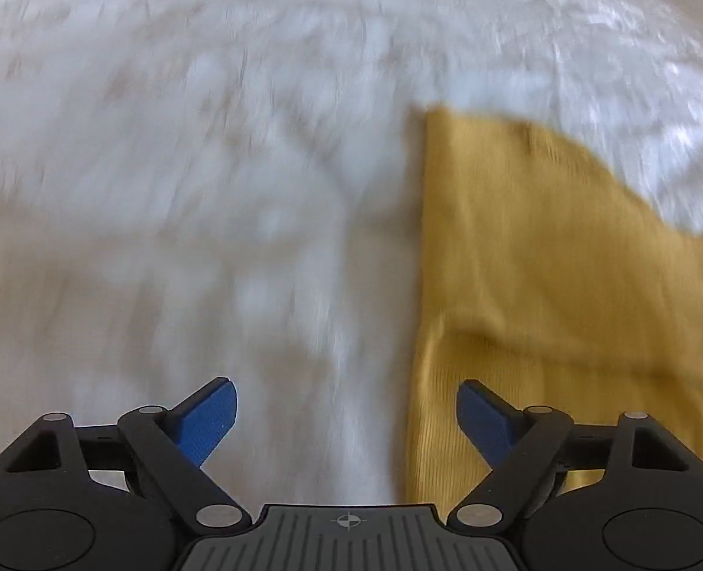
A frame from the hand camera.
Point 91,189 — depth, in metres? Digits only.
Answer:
0.196
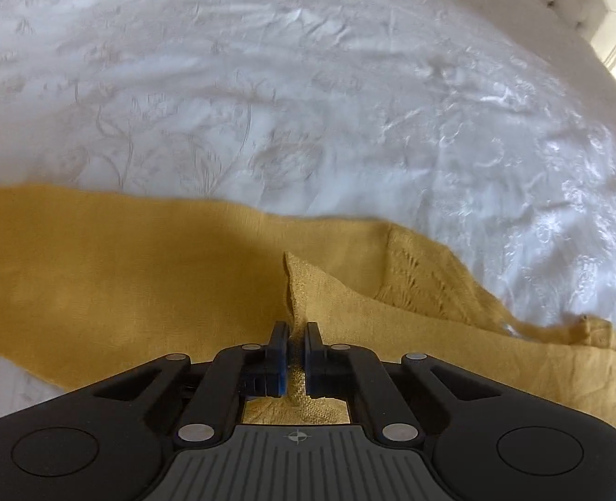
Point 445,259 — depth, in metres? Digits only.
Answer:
0.243
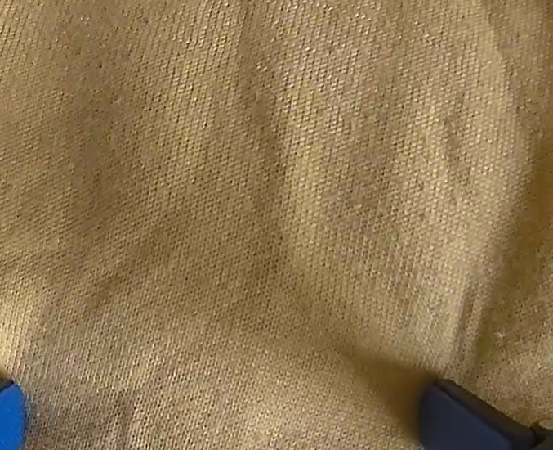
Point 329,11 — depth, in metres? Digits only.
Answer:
0.135
